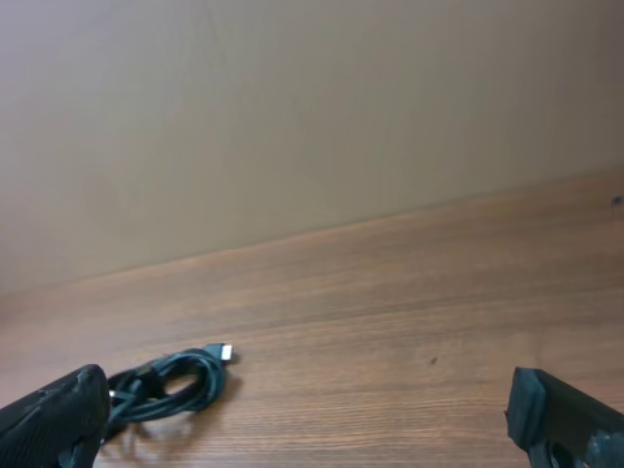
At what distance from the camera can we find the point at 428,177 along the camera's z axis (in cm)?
59.9

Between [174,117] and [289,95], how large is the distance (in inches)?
6.97

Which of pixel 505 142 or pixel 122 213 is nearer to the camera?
pixel 505 142

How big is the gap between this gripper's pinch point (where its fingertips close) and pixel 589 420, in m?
0.053

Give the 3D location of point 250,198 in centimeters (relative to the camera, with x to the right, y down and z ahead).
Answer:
(-9.6, -5.6, 66.1)

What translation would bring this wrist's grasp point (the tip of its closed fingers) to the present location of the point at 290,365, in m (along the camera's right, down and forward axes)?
(-0.021, 0.090, 0.302)

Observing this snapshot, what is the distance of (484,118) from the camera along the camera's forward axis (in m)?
0.550

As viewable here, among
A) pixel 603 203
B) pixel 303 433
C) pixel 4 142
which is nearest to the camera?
pixel 303 433

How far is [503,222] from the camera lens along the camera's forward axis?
0.504m

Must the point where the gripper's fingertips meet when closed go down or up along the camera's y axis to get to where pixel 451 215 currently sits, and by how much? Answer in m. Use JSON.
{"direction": "up", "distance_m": 0.060}

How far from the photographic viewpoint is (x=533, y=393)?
8.8cm

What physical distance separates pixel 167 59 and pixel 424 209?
419mm

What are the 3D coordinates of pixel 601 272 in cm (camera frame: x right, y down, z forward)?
(26.2, 3.5, 37.6)

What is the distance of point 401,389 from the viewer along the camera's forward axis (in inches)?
13.09

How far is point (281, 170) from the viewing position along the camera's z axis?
63.1 cm

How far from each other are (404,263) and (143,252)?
477 mm

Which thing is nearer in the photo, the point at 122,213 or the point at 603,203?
the point at 603,203

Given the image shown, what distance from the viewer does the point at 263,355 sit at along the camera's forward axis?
1.390 ft

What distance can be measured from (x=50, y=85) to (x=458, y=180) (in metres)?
0.617

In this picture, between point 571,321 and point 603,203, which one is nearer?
point 571,321

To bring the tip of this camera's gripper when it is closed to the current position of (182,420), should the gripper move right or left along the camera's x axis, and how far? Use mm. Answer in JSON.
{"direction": "left", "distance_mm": 116}

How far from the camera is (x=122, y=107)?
2.057 ft

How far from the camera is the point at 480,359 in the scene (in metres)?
0.333

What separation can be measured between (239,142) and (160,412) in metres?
0.389

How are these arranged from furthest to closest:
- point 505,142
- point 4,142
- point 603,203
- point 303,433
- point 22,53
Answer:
1. point 4,142
2. point 22,53
3. point 505,142
4. point 603,203
5. point 303,433

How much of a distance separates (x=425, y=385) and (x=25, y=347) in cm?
58.4

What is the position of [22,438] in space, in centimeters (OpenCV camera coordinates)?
(-4.6, 3.3, 6.8)
